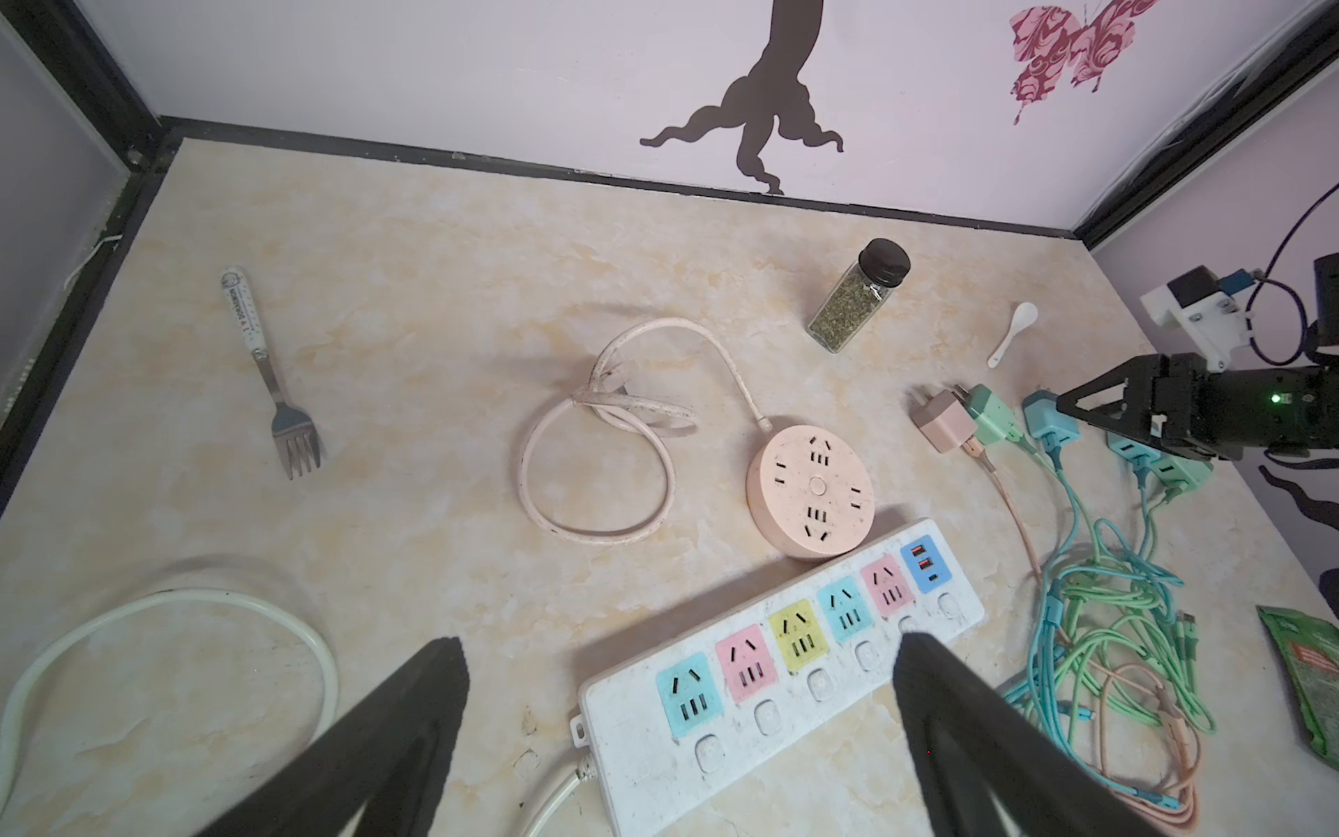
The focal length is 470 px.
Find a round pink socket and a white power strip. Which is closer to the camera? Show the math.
Round pink socket: at (810, 492), depth: about 37.1 cm
White power strip: at (782, 675), depth: about 30.3 cm
Comparison: 30.3 < 37.1
Closer to the camera: white power strip
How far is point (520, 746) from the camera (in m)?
0.278
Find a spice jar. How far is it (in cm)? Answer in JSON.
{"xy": [859, 298], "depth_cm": 42.4}
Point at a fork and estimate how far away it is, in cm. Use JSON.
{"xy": [275, 383], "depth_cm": 32.9}
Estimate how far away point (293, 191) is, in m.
0.411
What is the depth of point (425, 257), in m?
0.414
